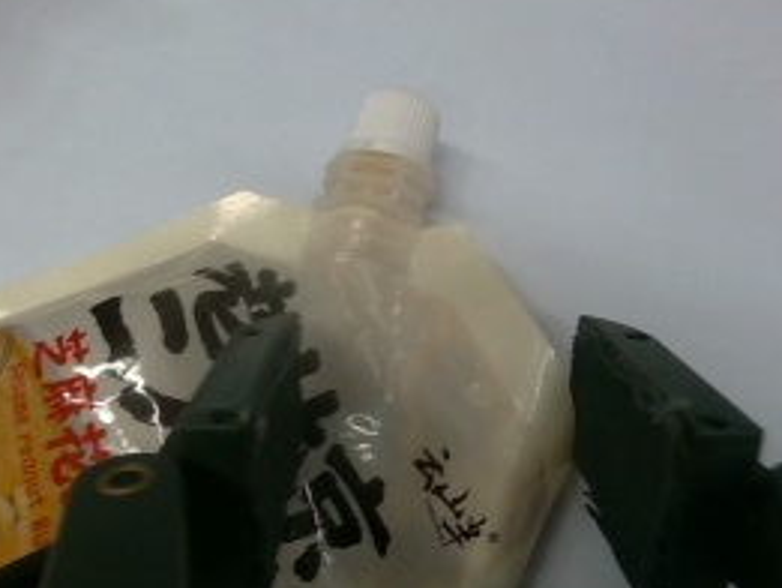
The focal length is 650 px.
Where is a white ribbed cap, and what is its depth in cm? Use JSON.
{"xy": [396, 127], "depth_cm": 12.2}
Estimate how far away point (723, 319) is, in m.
0.12
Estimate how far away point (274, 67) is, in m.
0.16
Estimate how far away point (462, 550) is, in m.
0.09
